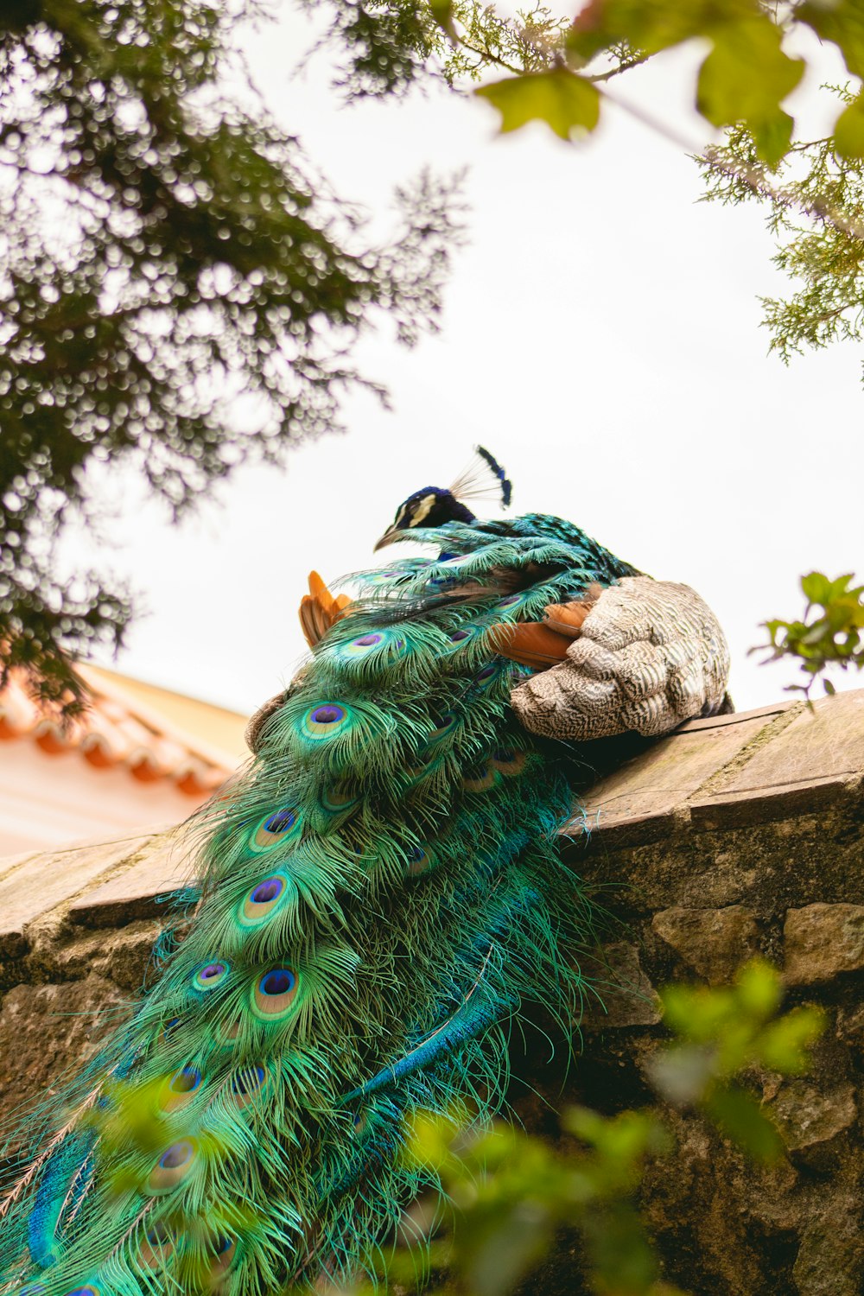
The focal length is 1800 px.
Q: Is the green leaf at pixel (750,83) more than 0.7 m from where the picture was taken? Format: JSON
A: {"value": true}
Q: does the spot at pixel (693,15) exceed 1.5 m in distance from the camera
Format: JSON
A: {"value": false}
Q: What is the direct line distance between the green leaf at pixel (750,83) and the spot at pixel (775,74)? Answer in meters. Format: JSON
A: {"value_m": 0.012}
